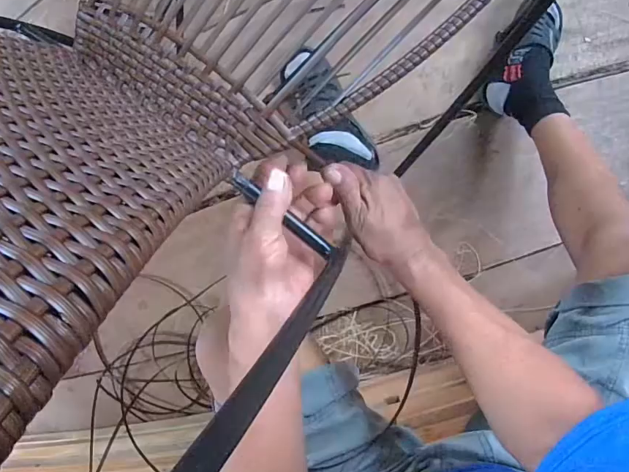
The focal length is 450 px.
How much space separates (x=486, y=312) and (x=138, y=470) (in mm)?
661

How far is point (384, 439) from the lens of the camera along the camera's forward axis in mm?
460

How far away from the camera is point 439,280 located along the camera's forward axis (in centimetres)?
37.2

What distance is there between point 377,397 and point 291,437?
0.386 metres

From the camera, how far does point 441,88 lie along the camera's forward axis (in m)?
0.727

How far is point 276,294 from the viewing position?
32.5 centimetres

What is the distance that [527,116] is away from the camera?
2.071ft

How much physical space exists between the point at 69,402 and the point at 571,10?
144.6cm

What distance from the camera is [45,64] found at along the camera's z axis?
280 millimetres

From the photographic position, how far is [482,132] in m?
0.718

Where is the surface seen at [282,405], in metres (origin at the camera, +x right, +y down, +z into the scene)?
(-0.022, 0.129, 0.327)

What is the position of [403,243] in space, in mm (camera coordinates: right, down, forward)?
(78, 6, 387)

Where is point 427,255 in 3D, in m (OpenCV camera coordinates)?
(0.101, 0.016, 0.390)

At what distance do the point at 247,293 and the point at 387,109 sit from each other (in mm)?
535

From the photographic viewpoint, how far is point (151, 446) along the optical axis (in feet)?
2.479

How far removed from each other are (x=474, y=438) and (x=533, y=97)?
0.496m

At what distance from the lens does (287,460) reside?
0.314 m
